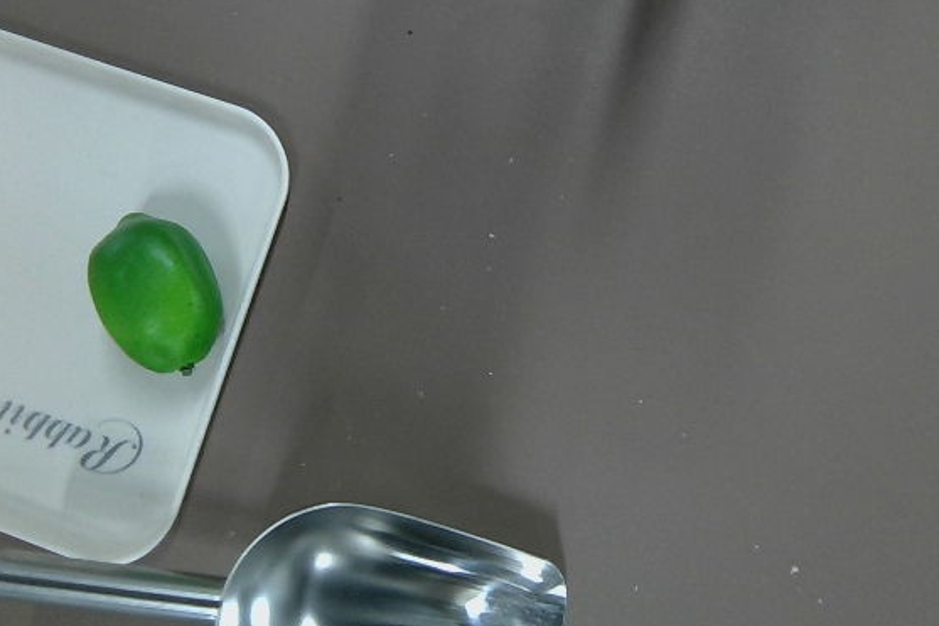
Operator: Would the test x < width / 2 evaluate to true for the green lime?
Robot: yes
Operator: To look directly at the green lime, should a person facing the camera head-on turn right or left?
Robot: right
